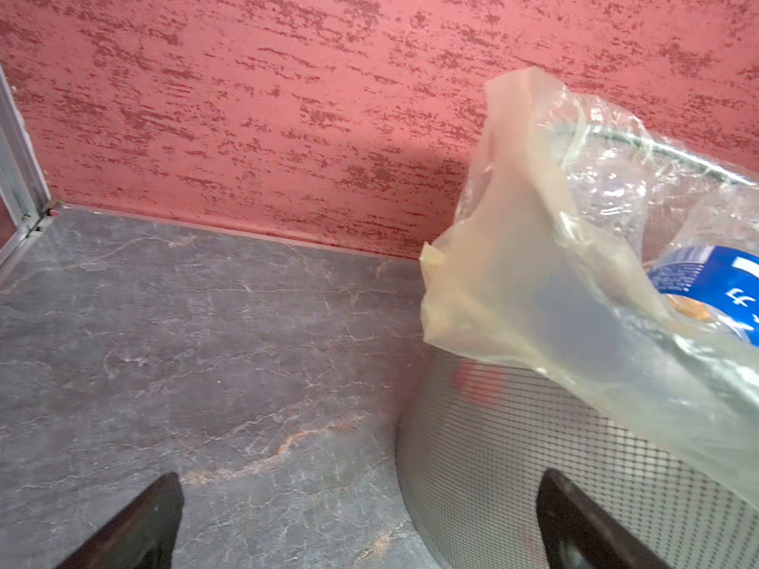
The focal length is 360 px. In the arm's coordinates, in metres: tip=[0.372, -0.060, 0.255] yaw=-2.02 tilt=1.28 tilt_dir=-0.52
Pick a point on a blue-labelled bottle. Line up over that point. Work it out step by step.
Blue-labelled bottle: pixel (726, 296)
Where the gripper would land: below the image
Offset right in the image ≈ 0.196 m
Offset up in the image ≈ 0.096 m
Image right, in the arm's axes = (cos(yaw), sin(yaw)) = (cos(-2.02), sin(-2.02)) = (-0.434, -0.901)
Image up, in the arm's axes = (-sin(yaw), cos(yaw)) = (0.901, -0.434)
Move = offset right · image right + offset up · image up = 0.196 · (-0.434, -0.901) + 0.096 · (0.901, -0.434) = (0.001, -0.218) m
New position = tip + move = (0.372, -0.060) + (0.001, -0.218) = (0.373, -0.278) m
Length of the move = √(0.001² + (-0.218)²) = 0.218 m
Lined up before the move (within 0.02 m)? 0.218 ≥ 0.02, so no
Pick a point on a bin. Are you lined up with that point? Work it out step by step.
Bin: pixel (515, 468)
Where the gripper would land: below the image
Offset right in the image ≈ 0.121 m
Offset up in the image ≈ 0.051 m
Image right, in the arm's axes = (cos(yaw), sin(yaw)) = (cos(-2.02), sin(-2.02)) = (-0.434, -0.901)
Image up, in the arm's axes = (-sin(yaw), cos(yaw)) = (0.901, -0.434)
Move = offset right · image right + offset up · image up = 0.121 · (-0.434, -0.901) + 0.051 · (0.901, -0.434) = (-0.007, -0.131) m
New position = tip + move = (0.372, -0.060) + (-0.007, -0.131) = (0.365, -0.191) m
Length of the move = √((-0.007)² + (-0.131)²) = 0.131 m
Lined up (within 0.02 m)? 0.131 ≥ 0.02, so no
